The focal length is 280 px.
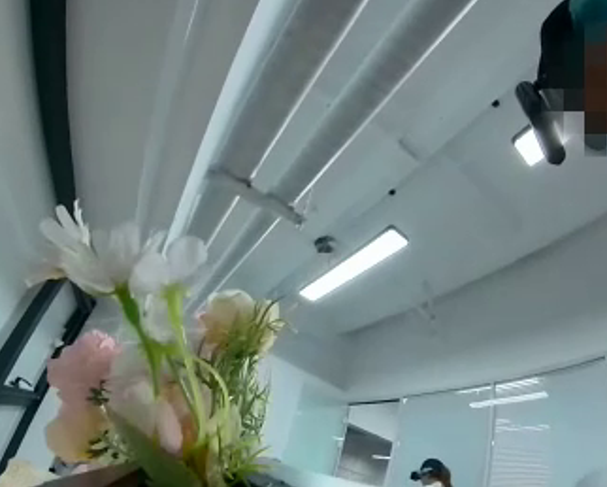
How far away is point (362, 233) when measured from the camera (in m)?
3.121

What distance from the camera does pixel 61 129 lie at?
69.6 centimetres

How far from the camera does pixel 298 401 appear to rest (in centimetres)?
353.4

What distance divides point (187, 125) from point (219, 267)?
815 mm

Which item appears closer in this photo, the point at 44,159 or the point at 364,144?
the point at 44,159

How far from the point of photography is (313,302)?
167.44 inches

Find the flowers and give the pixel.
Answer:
(159, 395)

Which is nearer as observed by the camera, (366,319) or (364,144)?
(364,144)

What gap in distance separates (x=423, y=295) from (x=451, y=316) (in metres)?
0.419

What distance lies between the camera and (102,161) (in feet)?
2.704

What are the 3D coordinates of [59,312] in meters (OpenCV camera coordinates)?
(-1.511, 0.368, 1.305)

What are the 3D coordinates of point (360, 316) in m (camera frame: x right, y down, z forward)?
(0.864, 1.016, 4.222)

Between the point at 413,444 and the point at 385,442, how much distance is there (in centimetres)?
81.0

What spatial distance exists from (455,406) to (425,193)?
2148mm

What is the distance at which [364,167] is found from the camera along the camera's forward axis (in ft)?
8.489

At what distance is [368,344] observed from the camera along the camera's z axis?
4.365 meters

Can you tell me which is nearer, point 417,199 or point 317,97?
point 317,97

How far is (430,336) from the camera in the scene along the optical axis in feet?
11.671
